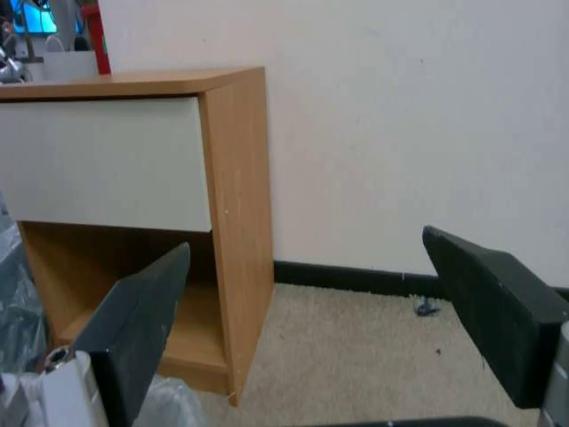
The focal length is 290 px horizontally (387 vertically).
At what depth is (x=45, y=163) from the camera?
18.41 inches

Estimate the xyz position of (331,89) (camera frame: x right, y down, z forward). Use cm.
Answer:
(11.5, -23.0, 70.9)

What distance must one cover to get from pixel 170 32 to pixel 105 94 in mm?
379

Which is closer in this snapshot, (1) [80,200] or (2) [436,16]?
(1) [80,200]

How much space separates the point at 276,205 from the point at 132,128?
0.46m

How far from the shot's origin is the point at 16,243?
62.3 centimetres

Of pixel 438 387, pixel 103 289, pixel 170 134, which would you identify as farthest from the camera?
pixel 103 289

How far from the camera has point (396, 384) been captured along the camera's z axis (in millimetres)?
583

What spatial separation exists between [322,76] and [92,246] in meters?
0.64

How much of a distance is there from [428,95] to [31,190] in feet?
2.67

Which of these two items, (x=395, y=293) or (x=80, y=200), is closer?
(x=80, y=200)

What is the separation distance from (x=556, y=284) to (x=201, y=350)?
927 mm

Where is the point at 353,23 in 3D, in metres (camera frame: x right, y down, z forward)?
(0.157, -0.326, 0.656)

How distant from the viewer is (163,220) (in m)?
0.47

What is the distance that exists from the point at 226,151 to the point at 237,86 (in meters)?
0.11

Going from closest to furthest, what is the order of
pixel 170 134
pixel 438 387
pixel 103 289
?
pixel 170 134 → pixel 438 387 → pixel 103 289

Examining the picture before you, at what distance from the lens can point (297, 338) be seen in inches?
26.47

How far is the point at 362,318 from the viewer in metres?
0.72

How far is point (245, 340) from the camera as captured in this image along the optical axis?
59.1 cm

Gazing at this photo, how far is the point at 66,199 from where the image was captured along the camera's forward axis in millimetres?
486

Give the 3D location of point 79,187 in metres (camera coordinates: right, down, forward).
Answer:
(-0.340, -0.033, 0.475)

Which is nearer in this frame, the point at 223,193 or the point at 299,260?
the point at 223,193

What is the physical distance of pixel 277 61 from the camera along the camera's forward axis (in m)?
0.71
